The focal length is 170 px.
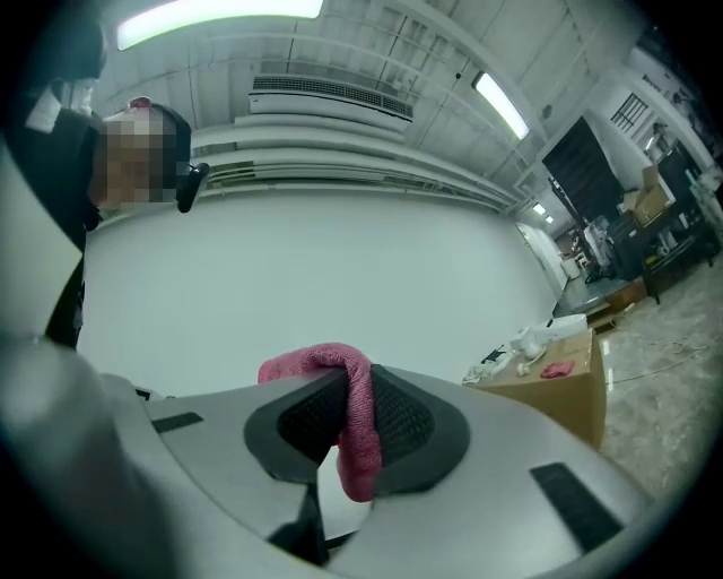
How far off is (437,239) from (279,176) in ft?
5.082

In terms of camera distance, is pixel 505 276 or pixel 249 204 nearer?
pixel 249 204

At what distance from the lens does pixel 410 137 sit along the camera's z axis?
1420 mm

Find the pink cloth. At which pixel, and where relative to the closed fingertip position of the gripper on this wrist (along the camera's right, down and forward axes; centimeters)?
(353, 421), offset (0.1, 3.5, -1.3)

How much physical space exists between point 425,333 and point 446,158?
7.046 feet

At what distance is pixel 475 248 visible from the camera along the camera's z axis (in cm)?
178.2

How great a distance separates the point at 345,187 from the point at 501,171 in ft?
8.897

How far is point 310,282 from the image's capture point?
1010mm

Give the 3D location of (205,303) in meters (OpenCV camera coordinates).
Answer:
(-0.886, 0.101, 0.758)

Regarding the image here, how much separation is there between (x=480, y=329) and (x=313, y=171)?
1948 mm

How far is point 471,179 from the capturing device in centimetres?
169.4

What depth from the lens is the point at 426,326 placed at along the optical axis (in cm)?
112.5

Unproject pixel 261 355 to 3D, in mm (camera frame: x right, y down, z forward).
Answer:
(-515, 356, 761)

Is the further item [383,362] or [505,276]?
[505,276]

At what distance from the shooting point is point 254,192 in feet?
3.872

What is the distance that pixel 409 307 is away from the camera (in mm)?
1148

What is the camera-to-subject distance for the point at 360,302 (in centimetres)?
105.5

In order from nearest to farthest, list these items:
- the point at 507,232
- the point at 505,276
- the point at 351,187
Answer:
the point at 351,187 < the point at 505,276 < the point at 507,232
